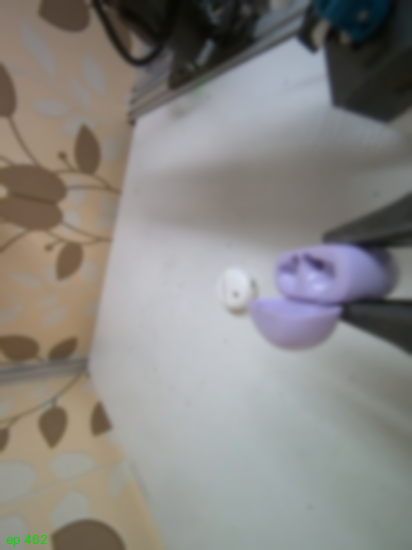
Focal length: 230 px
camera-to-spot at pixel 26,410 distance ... 22 inches
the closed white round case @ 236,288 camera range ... 10 inches
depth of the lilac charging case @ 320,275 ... 3 inches
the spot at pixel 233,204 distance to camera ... 12 inches
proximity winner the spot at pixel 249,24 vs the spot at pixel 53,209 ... the spot at pixel 249,24
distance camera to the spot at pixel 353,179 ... 8 inches
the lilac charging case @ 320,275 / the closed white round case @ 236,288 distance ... 7 inches
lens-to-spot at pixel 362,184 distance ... 8 inches
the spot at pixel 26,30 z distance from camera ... 18 inches
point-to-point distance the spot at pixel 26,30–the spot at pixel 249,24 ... 19 inches
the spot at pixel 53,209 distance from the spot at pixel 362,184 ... 25 inches
